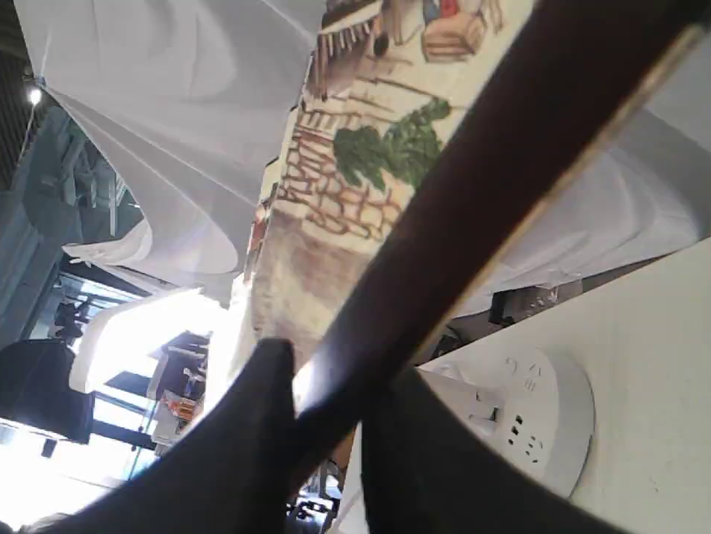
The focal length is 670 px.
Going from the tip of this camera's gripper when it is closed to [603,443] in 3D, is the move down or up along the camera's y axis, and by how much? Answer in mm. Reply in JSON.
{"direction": "down", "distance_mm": 109}

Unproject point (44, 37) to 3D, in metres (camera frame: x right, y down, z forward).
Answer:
(-0.877, -0.645, 1.835)

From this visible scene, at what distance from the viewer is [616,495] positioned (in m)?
0.491

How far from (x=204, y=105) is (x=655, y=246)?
4.321 feet

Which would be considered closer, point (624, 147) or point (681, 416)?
point (681, 416)

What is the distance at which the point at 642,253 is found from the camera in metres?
1.919

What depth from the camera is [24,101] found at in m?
4.902

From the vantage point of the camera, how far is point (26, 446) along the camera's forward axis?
16.391ft

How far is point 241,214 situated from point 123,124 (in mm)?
523

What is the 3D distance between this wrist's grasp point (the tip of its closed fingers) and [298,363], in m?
0.009

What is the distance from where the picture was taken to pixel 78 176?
6417 mm

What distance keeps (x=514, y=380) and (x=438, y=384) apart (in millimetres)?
67

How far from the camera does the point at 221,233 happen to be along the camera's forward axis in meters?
2.596

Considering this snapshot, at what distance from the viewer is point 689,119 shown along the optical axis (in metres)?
1.319

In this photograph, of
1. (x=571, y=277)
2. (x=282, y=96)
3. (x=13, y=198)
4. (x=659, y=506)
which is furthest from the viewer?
(x=13, y=198)

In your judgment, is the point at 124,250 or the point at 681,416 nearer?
the point at 681,416

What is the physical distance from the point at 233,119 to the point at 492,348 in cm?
139.0

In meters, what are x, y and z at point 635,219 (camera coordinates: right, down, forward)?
(0.729, -0.124, 1.787)

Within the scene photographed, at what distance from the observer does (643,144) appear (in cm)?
151.3

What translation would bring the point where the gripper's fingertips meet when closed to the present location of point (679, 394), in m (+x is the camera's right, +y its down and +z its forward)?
(0.220, 0.061, 0.340)

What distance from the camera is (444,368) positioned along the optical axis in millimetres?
839

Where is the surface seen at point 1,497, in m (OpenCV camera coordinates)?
(-2.467, 1.601, 4.692)

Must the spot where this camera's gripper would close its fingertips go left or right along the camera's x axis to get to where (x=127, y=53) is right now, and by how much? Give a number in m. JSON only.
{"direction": "left", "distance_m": 0.619}

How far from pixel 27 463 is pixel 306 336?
5515mm

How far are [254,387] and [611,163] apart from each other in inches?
64.97

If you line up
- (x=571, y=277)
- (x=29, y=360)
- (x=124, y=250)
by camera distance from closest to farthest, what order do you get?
(x=571, y=277), (x=124, y=250), (x=29, y=360)

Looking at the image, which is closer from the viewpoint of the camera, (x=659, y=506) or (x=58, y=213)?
(x=659, y=506)
